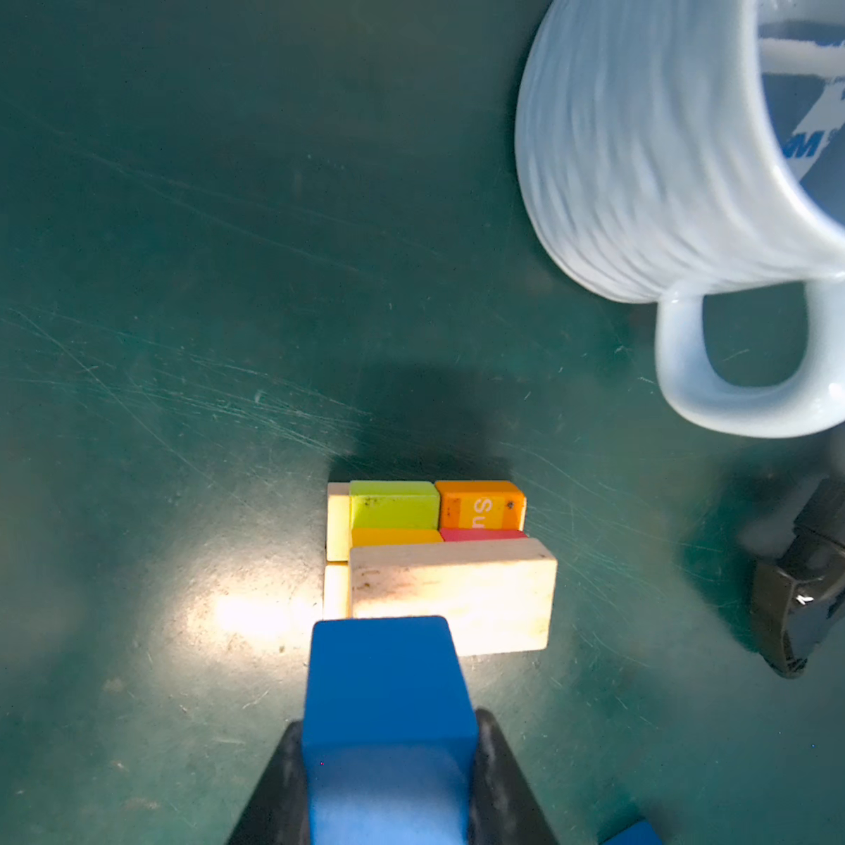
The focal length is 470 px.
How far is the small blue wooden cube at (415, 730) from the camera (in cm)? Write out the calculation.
True size ≈ 3.0 cm
Edge pixels: (303, 730), (477, 730)
Size in the image = 477 − 303 = 174 px
Depth = focal length × true size ÷ size in the image = 470 × 3.0 ÷ 174 = 8.1 cm
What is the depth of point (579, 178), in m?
0.123
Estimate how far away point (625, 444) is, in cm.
19.4
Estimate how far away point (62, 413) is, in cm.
16.4
